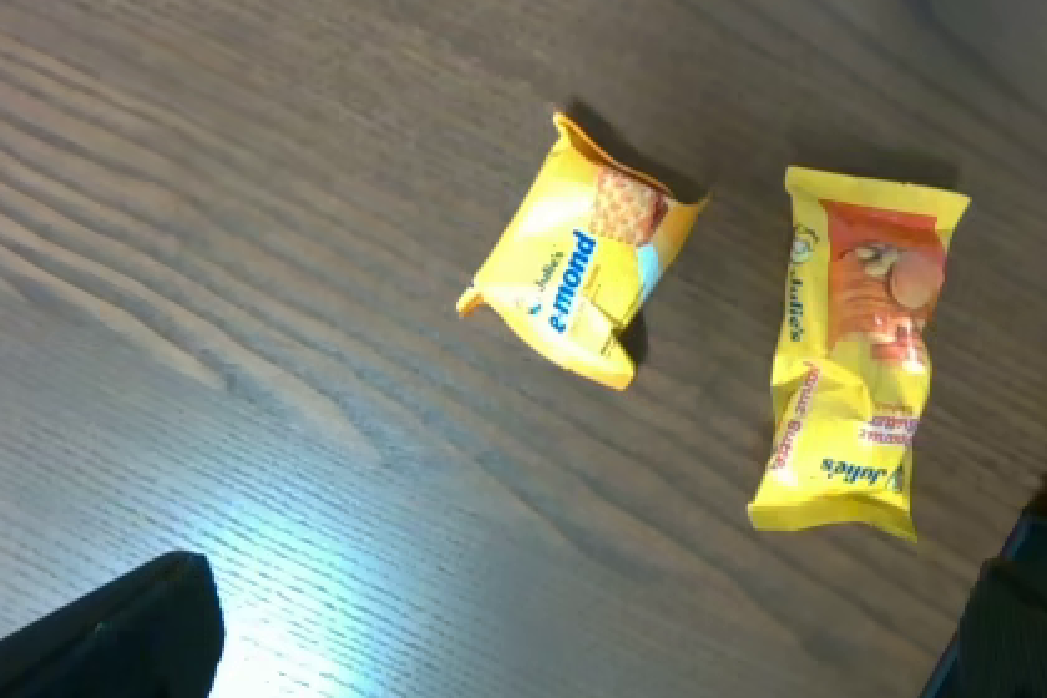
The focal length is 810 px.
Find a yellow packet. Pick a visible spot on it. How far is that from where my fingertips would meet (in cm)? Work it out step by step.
Where the fingertips would meet: at (576, 599), depth ≈ 9.5 cm
Yellow packet: at (873, 225), depth ≈ 26.8 cm
Ahead = object depth - fingertip depth = 26.8 - 9.5 = 17.3 cm
Right of the fingertips ≈ 9.7 cm
Down from the fingertips ≈ -6.3 cm
Total distance = √(ahead² + right² + down²) = √(17.3² + 9.7² + (-6.3)²) = 20.8 cm
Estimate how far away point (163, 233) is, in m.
0.281
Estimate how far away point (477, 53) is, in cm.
29.0
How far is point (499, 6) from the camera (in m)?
0.291
